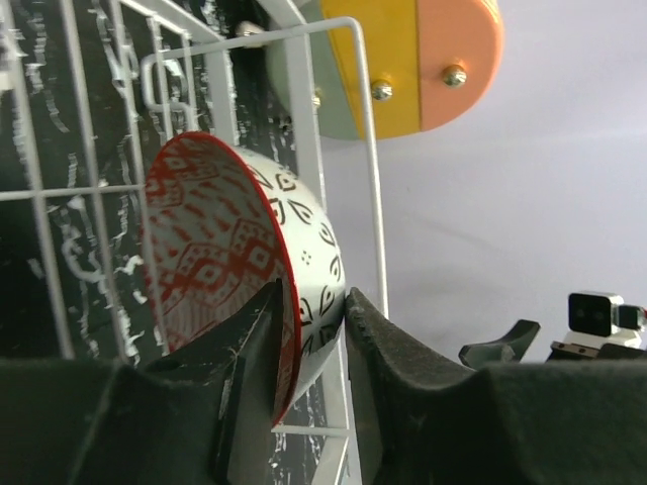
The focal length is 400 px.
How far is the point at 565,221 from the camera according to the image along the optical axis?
59.6 cm

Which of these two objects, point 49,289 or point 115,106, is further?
point 115,106

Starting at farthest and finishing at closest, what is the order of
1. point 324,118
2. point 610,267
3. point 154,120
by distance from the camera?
point 610,267 > point 324,118 > point 154,120

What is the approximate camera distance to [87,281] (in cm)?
19.9

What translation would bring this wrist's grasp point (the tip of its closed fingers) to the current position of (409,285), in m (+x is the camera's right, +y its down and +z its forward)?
(0.158, 0.048, 0.511)

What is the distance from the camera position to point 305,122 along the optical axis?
0.234 m

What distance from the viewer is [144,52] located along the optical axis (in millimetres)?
253

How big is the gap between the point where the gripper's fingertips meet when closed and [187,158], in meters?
0.081

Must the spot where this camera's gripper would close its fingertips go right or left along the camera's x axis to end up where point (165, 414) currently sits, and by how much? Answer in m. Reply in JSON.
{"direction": "left", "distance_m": 0.017}

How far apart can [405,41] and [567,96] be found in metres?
0.348

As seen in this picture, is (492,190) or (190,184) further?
(492,190)

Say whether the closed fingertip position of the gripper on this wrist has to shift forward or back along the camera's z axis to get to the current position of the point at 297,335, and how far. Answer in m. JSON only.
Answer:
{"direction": "back", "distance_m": 0.033}

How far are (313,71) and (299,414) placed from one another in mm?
414

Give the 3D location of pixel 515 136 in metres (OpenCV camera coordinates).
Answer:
(0.300, -0.163, 0.592)

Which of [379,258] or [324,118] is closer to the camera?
[379,258]

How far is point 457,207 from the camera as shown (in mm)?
625

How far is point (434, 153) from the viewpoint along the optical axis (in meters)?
0.618

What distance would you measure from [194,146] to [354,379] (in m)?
0.111

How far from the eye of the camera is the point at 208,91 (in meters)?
0.333

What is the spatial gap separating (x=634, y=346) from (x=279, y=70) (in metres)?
0.440

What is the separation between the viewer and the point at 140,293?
237mm

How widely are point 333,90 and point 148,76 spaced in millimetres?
227

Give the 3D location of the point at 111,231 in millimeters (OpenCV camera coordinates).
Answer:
(-113, -7, 217)

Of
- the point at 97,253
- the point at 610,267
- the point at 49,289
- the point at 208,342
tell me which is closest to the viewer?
the point at 208,342

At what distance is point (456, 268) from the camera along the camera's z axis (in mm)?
641

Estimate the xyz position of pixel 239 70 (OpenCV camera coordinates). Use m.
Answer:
(-0.078, -0.177, 0.397)

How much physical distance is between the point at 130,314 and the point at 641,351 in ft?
1.372
